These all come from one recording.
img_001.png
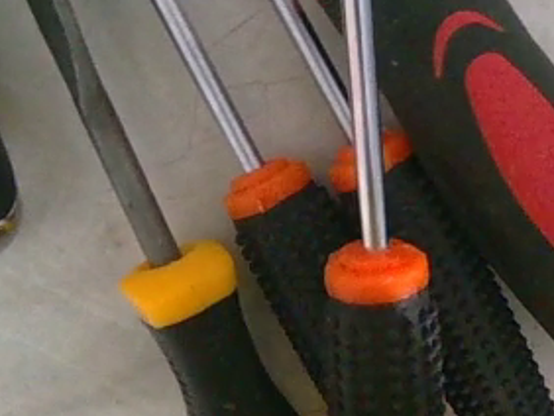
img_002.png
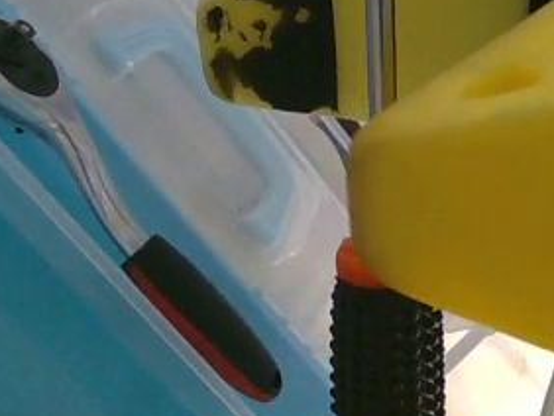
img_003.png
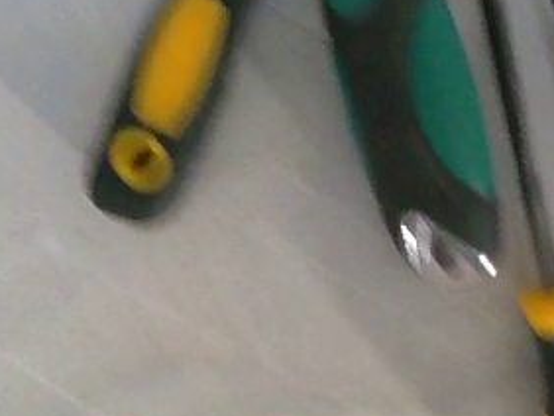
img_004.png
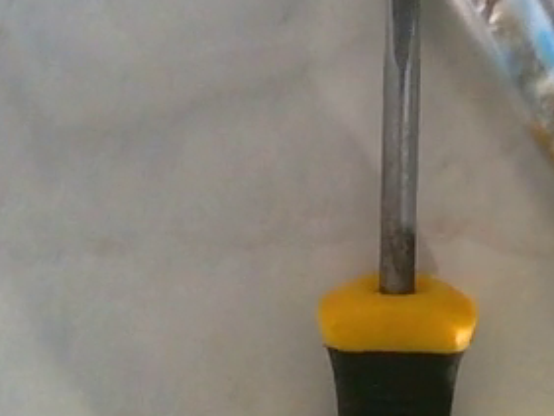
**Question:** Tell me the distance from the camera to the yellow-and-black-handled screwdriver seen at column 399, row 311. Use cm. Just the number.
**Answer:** 8.1

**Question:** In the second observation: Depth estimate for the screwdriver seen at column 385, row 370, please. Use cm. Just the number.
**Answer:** 8.2

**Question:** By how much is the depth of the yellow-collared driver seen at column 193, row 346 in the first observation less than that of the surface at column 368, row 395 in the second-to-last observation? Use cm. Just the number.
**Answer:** 5.0

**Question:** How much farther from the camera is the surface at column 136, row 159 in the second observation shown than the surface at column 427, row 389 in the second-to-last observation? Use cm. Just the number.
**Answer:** 13.7

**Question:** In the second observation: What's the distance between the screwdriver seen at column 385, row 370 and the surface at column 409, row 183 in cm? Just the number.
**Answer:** 2.7

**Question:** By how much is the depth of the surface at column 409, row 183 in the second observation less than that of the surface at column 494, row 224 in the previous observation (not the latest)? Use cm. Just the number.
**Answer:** 5.7

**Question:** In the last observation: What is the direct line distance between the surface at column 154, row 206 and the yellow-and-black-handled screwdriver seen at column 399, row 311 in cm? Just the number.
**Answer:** 3.2

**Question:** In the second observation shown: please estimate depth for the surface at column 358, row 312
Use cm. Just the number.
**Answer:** 8.2

